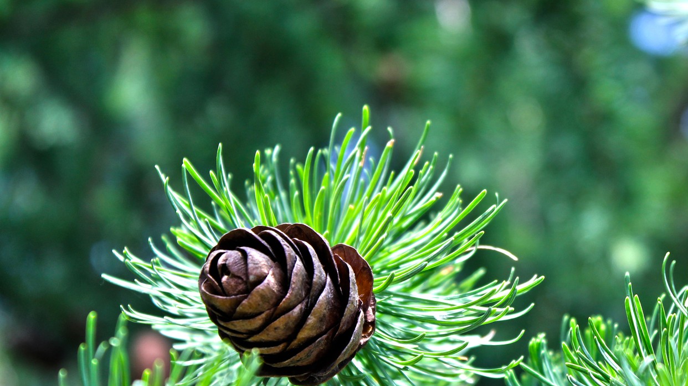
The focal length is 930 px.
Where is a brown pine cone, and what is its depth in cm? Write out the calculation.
Location: (289, 300)
Opposite edges: (209, 254), (365, 343)
Apparent span = sqrt((365 - 209)^2 + (343 - 254)^2) = 180 px
Actual span ≈ 2.9 cm
Depth = focal length * actual span / apparent span = 930 * 2.9 / 180 = 15.0 cm
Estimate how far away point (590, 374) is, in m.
0.15
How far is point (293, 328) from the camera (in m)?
0.15
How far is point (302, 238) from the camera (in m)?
0.16
